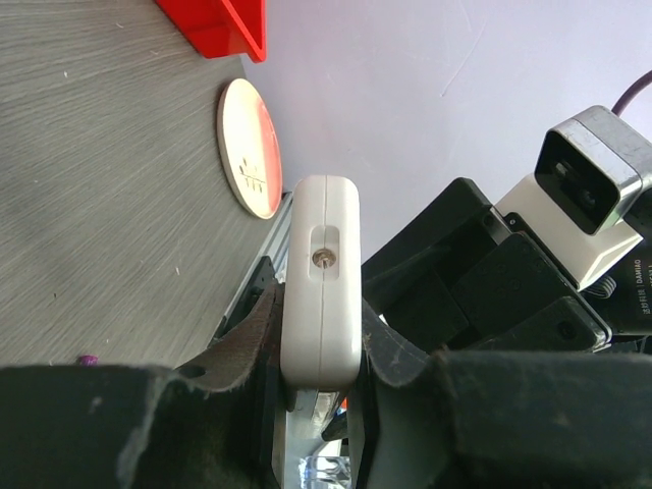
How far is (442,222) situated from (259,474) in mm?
156

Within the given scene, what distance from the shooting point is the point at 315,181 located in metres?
0.107

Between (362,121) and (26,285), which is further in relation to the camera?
(362,121)

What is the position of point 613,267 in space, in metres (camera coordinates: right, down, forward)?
(0.154, 0.011, 0.213)

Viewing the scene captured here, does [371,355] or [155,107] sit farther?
[155,107]

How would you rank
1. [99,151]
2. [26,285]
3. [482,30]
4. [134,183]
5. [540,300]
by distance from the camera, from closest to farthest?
[540,300] < [26,285] < [99,151] < [134,183] < [482,30]

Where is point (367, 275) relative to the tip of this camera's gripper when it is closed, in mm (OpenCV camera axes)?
(24, -4, 52)

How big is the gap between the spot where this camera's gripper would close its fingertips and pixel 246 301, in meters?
0.399

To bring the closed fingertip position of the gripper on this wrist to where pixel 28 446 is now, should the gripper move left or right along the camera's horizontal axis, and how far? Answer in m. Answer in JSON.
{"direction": "left", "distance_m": 0.019}

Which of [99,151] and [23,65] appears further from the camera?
[99,151]

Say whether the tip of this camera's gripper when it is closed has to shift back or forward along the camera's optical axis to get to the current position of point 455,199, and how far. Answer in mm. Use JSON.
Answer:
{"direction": "forward", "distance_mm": 52}

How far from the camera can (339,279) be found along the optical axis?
3.51 inches

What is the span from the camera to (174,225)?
16.08 inches

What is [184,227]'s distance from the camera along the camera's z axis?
16.80 inches

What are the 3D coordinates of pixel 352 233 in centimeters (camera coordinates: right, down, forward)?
(0.6, -0.3, 9.8)

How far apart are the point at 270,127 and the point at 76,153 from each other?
1.361 feet

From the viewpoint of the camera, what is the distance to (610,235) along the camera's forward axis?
0.167 m

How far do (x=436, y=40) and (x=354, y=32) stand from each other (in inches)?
5.07

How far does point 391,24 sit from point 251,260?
419 mm

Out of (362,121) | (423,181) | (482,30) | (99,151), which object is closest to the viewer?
(99,151)

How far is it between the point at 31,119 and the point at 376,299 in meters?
0.257

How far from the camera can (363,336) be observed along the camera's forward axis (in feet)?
0.325

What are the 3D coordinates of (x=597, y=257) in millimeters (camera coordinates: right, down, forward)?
(116, 5, 169)

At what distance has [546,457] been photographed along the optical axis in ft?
0.098

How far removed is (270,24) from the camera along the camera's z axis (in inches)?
24.82

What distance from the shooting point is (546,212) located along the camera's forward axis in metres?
0.184

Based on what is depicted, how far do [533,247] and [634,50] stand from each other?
24.03 inches
